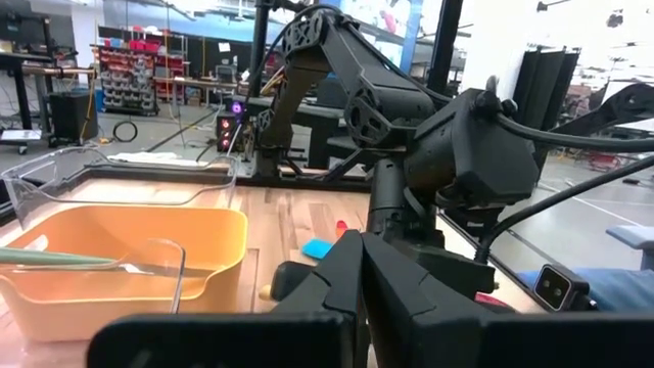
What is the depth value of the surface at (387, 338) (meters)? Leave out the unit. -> 0.076
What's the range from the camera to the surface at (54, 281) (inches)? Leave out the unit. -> 11.8
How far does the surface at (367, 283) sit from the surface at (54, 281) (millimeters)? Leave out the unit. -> 342
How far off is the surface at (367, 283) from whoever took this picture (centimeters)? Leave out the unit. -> 9.1
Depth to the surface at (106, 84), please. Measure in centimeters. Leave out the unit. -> 382.4
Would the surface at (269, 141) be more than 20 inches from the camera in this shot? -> Yes
